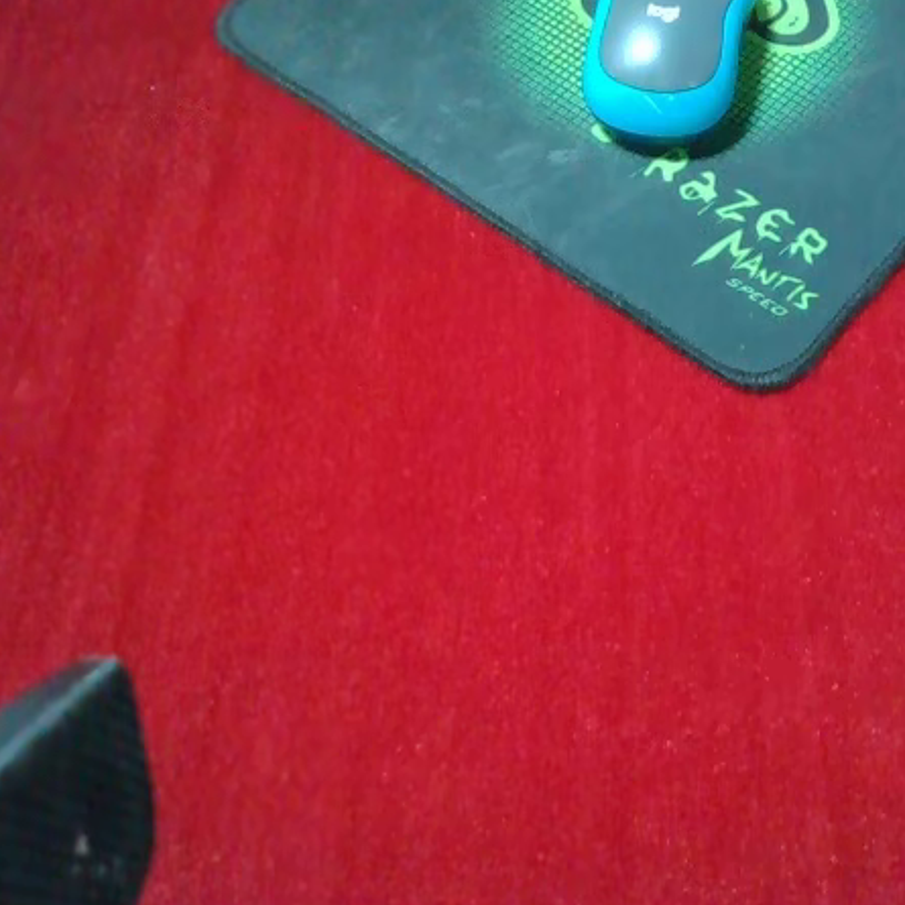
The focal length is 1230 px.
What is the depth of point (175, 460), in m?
0.39
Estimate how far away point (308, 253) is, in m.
0.43
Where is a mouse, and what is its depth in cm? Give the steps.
Position in the image: (666, 47)
Edge pixels: (590, 23), (739, 57)
Size in pixels = √((739 - 590)² + (57 - 23)²) = 153 px
Real size ≈ 5.4 cm
Depth = focal length × real size / size in pixels = 1230 × 5.4 / 153 = 43.4 cm
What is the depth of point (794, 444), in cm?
38.7
